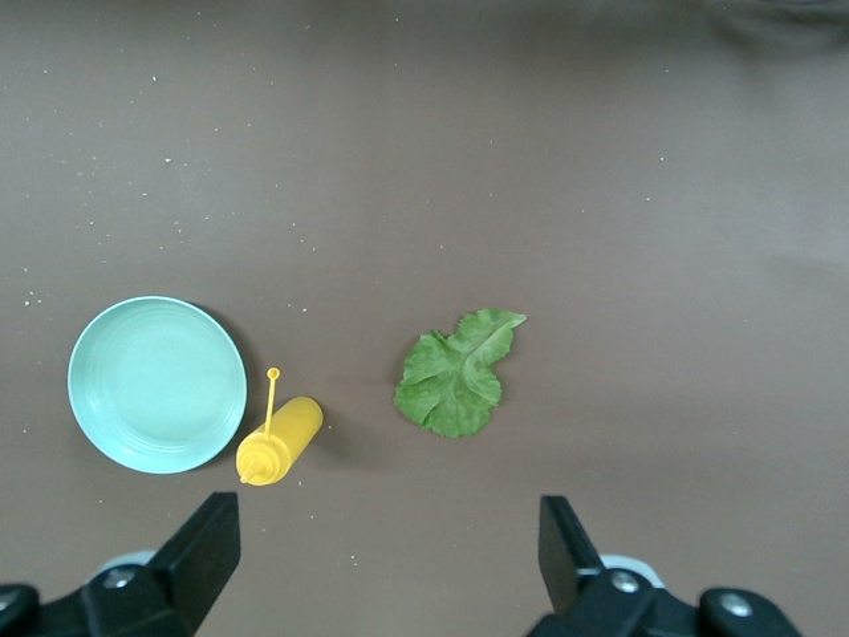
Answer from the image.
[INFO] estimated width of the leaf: 10.3 cm
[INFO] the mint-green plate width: 19.6 cm
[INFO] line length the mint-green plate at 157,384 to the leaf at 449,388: 33.2 cm
